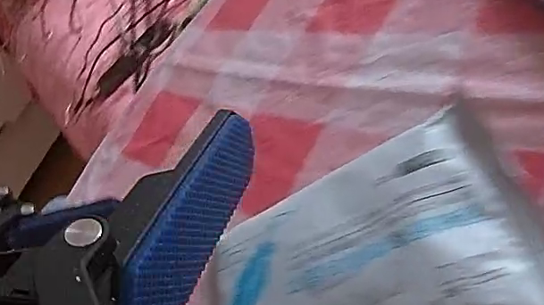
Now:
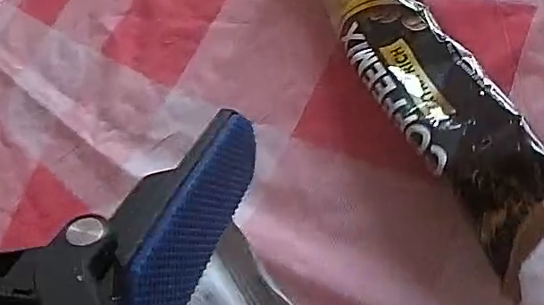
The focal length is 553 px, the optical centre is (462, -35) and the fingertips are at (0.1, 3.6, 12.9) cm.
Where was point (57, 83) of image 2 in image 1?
[264, 60]
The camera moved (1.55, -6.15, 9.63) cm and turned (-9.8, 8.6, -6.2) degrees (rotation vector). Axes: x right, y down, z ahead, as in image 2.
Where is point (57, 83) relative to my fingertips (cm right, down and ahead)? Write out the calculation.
Same point in image 1: (264, 60)
Lens distortion: too large to triangulate
Depth by eye ≈ 18.6 cm
Right of the camera ≈ -17.4 cm
Down from the camera ≈ 5.1 cm
Offset = (right, down, depth) - fingertips = (-17.4, 5.1, 18.6) - (0.1, 3.6, 12.9) = (-17.5, 1.5, 5.7) cm
Between the fingers? no
